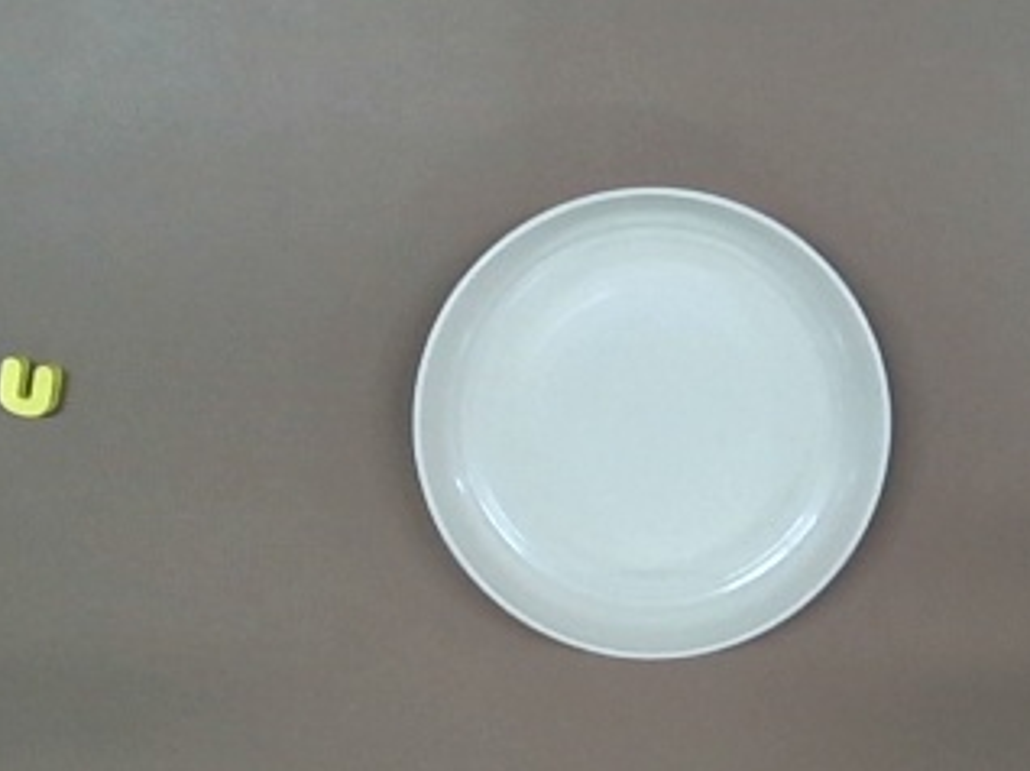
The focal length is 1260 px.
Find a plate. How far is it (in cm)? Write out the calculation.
Position in the image: (649, 380)
Opposite edges: (416, 422), (889, 422)
Size in the image = 889 - 416 = 473 px
Real size ≈ 19.7 cm
Depth = focal length × real size / size in the image = 1260 × 19.7 / 473 = 52.5 cm
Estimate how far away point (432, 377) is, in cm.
52.0
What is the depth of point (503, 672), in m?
0.570
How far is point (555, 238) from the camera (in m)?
0.516
